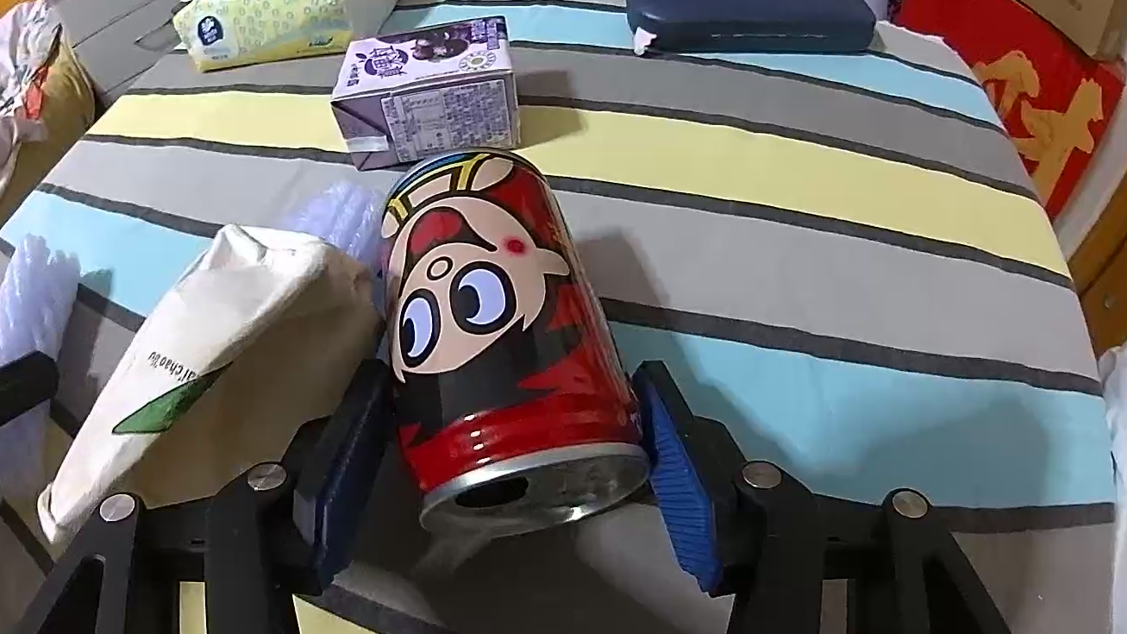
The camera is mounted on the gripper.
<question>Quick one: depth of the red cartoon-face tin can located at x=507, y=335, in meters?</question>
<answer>Somewhere near 0.093 metres.</answer>
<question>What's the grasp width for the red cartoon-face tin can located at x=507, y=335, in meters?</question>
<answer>Just about 0.044 metres.</answer>
